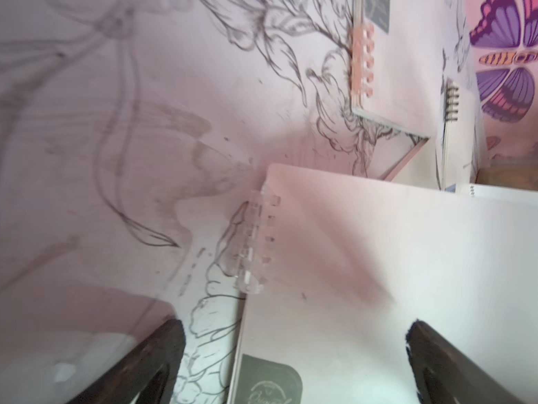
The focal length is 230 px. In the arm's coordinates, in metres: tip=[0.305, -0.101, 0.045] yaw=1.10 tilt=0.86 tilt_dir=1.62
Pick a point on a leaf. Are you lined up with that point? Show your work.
Leaf: pixel (279, 55)
Spot straight below the gripper: (260, 309)
Error right in the image ≈ 0.021 m
Error up in the image ≈ 0.120 m
Image right, in the arm's axes = (cos(yaw), sin(yaw)) = (cos(1.10), sin(1.10)) = (0.454, 0.891)
Image up, in the arm's axes = (-sin(yaw), cos(yaw)) = (-0.891, 0.454)
Move = error right * image right + error up * image up = 0.021 * (0.454, 0.891) + 0.120 * (-0.891, 0.454) = (-0.097, 0.073) m
Goal = tip + move = (0.305, -0.101) + (-0.097, 0.073) = (0.208, -0.028) m
Length of the move = sqrt((-0.097)^2 + 0.073^2) = 0.121 m
Lined up (within 0.02 m)? 0.121 >= 0.02, so no
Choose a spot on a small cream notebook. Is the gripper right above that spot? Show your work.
Small cream notebook: pixel (396, 49)
Spot straight below the gripper: (260, 309)
Error right in the image ≈ 0.142 m
Error up in the image ≈ 0.163 m
Image right, in the arm's axes = (cos(yaw), sin(yaw)) = (cos(1.10), sin(1.10)) = (0.454, 0.891)
Image up, in the arm's axes = (-sin(yaw), cos(yaw)) = (-0.891, 0.454)
Move = error right * image right + error up * image up = 0.142 * (0.454, 0.891) + 0.163 * (-0.891, 0.454) = (-0.081, 0.201) m
Goal = tip + move = (0.305, -0.101) + (-0.081, 0.201) = (0.224, 0.100) m
Length of the move = sqrt((-0.081)^2 + 0.201^2) = 0.217 m
Lined up (within 0.02 m)? 0.217 >= 0.02, so no
